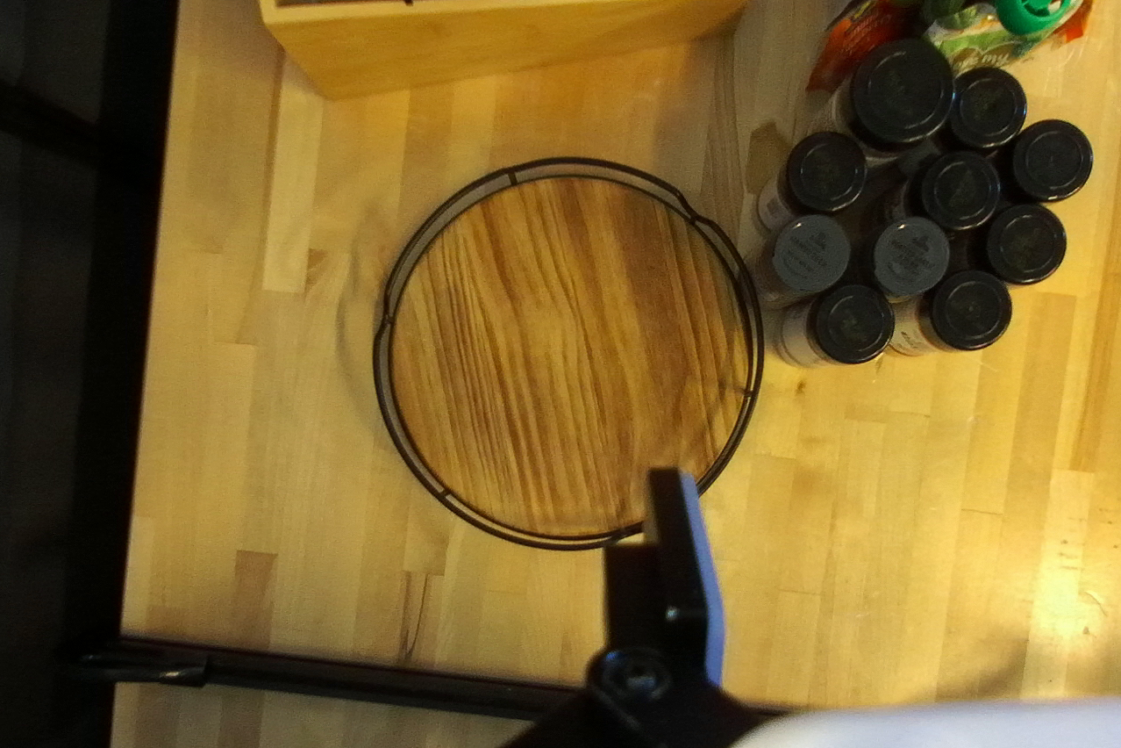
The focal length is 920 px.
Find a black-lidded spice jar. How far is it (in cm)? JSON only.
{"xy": [815, 186], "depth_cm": 49.6}
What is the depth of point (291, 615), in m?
0.62
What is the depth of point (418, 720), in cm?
62.6
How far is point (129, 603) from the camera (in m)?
0.62
